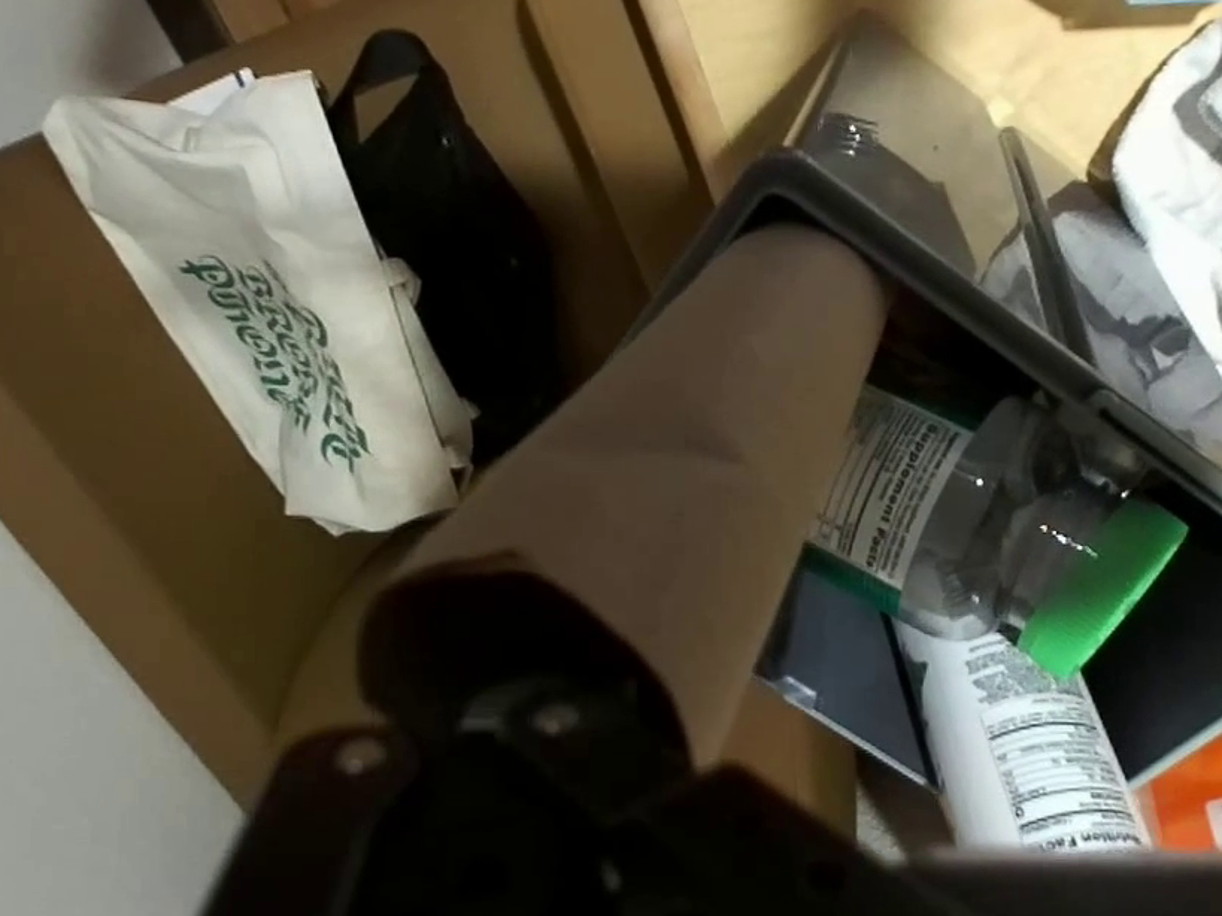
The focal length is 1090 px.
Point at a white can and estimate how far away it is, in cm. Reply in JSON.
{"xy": [1030, 739], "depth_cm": 29.6}
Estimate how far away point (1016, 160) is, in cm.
52.6
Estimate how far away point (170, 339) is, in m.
1.069
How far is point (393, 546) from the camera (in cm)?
121.6
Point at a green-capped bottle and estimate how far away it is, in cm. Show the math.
Pixel: (1106, 587)
Edges: (940, 636), (1048, 411)
Size in pixels = √((1048 − 940)² + (636 − 411)²) = 250 px
True size ≈ 7.2 cm
Depth = focal length × true size / size in pixels = 1090 × 7.2 / 250 = 31.4 cm
